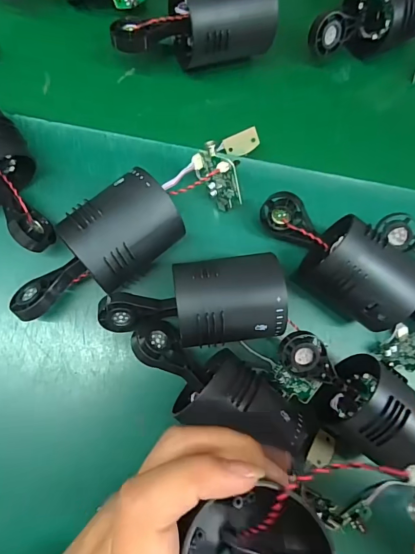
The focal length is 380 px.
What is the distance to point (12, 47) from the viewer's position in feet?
0.948

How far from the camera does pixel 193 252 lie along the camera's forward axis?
0.934ft

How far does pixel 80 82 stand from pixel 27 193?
100 mm

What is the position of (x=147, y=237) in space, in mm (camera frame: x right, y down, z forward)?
(-36, -24, 230)

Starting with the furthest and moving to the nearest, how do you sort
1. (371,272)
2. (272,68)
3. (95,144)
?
(272,68) → (95,144) → (371,272)

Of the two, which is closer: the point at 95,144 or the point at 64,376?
the point at 64,376

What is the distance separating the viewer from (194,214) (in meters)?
0.289

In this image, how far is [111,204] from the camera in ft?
0.736

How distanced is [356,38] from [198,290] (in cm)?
27.0

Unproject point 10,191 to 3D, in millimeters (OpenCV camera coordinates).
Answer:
(-122, -53, 232)

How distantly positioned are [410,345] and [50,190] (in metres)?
0.285

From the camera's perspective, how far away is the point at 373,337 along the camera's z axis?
0.302 meters

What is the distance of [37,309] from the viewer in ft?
0.735

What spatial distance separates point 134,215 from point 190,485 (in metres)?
0.156

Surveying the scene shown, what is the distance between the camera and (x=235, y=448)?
5.53 inches

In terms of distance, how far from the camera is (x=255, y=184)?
0.304 meters

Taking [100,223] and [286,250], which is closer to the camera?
[100,223]

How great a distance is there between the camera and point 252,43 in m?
0.287

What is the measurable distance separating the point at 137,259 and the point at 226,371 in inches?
3.36

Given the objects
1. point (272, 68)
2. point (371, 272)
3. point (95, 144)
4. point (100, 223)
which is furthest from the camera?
point (272, 68)

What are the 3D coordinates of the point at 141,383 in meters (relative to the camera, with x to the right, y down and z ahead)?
(-0.046, 0.075, 0.262)

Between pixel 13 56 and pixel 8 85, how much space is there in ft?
0.089

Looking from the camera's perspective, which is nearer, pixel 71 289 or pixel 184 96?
pixel 71 289
